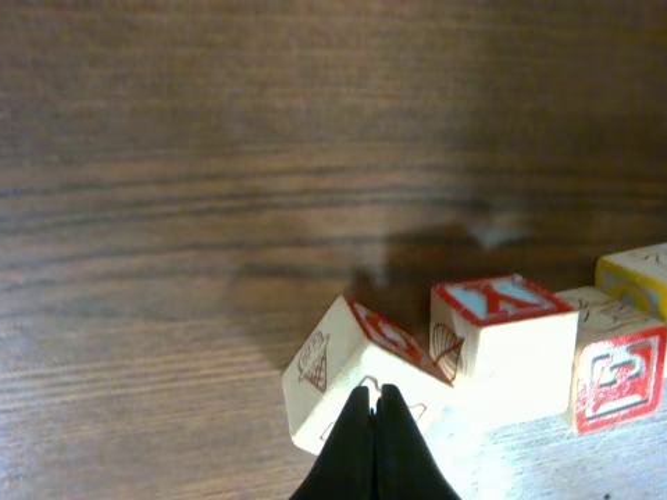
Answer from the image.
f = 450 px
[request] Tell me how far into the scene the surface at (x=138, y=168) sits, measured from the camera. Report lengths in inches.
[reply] Approximately 4.4 inches
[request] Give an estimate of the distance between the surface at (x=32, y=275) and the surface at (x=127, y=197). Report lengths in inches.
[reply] Approximately 1.1 inches
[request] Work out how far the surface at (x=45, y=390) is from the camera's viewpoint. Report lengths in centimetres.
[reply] Approximately 12.2 centimetres
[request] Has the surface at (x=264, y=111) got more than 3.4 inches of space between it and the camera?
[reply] Yes
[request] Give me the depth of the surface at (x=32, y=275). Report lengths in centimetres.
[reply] Approximately 11.4 centimetres
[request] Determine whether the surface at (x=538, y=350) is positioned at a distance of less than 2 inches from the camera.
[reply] No
